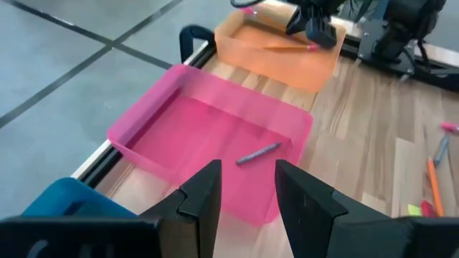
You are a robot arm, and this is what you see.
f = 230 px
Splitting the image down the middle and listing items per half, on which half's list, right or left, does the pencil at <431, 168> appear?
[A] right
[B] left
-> A
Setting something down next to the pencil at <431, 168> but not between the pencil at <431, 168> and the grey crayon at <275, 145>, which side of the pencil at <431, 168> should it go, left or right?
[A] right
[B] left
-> A
